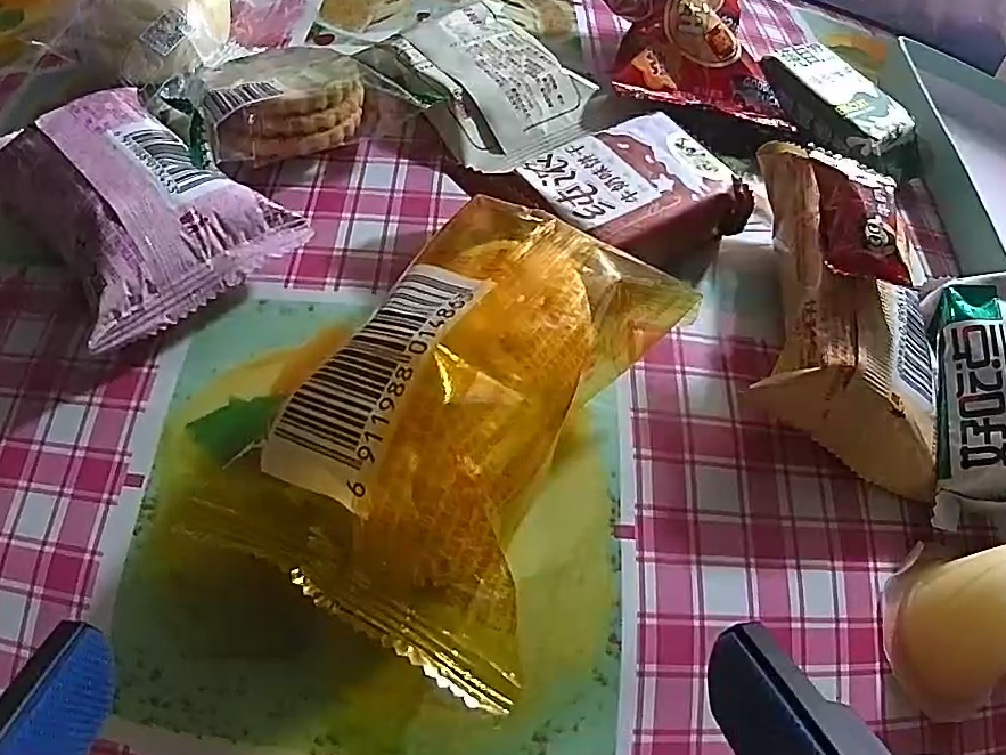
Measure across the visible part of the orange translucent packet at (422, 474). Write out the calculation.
Physical size ≈ 9.1 cm
Edges: (338, 617), (571, 227)
Size in pixels = √((571 - 338)² + (617 - 227)²) = 454 px
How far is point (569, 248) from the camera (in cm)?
13.9
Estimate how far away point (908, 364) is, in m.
0.147
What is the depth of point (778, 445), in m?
0.166
